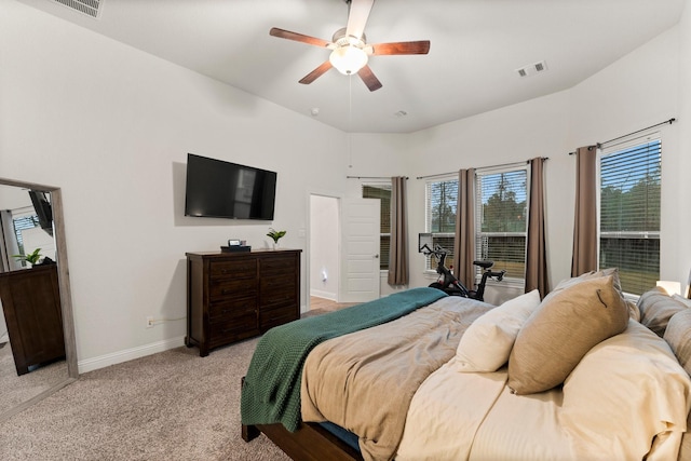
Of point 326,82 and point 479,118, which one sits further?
point 479,118

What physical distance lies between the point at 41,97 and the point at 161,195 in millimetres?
1131

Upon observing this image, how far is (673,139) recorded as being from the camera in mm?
2443

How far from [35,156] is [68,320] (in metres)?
1.38

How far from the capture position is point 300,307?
4082 mm

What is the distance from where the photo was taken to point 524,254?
4.02 m

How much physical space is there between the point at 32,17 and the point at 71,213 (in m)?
1.58

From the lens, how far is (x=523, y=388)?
1.10 m

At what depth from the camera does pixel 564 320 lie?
107 cm

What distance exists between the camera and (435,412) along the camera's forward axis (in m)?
1.05

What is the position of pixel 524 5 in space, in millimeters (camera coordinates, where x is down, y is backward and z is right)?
(-1765, -2240, 1405)

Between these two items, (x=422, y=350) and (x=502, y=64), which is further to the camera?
(x=502, y=64)

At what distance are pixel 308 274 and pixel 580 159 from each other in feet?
12.6

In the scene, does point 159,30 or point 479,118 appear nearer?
point 159,30

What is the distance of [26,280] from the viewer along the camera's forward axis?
2164 mm

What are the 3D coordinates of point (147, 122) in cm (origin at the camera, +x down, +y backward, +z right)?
(-110, -290, -202)

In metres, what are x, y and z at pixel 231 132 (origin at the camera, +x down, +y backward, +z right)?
(-1.23, -3.57, -1.43)

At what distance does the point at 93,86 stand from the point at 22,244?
149 centimetres

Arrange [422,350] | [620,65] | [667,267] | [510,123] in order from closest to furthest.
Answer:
[422,350]
[667,267]
[620,65]
[510,123]

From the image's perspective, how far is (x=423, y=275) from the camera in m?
4.94

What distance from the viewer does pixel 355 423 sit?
117cm

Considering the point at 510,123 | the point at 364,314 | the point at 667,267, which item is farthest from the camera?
the point at 510,123

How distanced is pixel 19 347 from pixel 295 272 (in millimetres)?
2389
